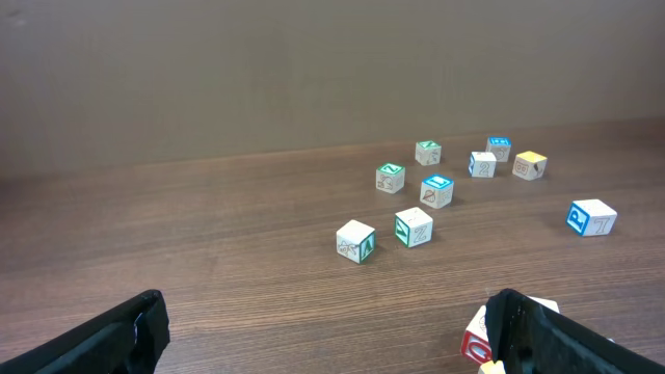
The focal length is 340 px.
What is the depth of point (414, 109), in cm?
61.2
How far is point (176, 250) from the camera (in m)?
0.39
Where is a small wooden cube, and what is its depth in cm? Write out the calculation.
Pixel: (530, 164)
Opposite edges: (525, 179), (533, 151)
Size in the image = sqrt((533 - 525)**2 + (179 - 151)**2) = 29 px
Actual size ~ 4.2 cm
Depth = focal length * actual size / size in the image = 340 * 4.2 / 29 = 49.2 cm
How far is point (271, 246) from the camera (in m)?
0.38
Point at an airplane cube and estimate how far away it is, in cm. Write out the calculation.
Pixel: (437, 185)
Opposite edges: (420, 189), (452, 193)
Size in the image = sqrt((452 - 420)**2 + (193 - 189)**2) = 32 px
Actual size ~ 4.1 cm
Depth = focal length * actual size / size in the image = 340 * 4.1 / 32 = 43.6 cm
